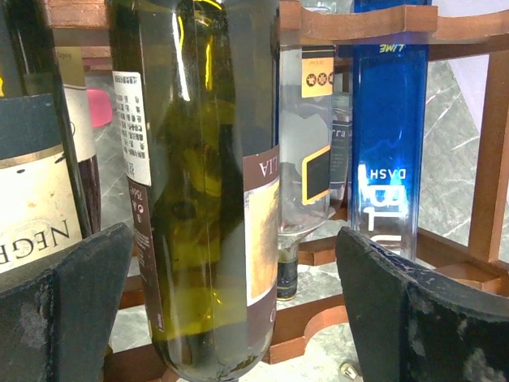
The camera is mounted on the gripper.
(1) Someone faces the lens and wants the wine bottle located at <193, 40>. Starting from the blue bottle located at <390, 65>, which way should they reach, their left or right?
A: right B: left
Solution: A
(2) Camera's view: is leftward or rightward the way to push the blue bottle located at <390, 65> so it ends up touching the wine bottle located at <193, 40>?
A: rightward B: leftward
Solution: B
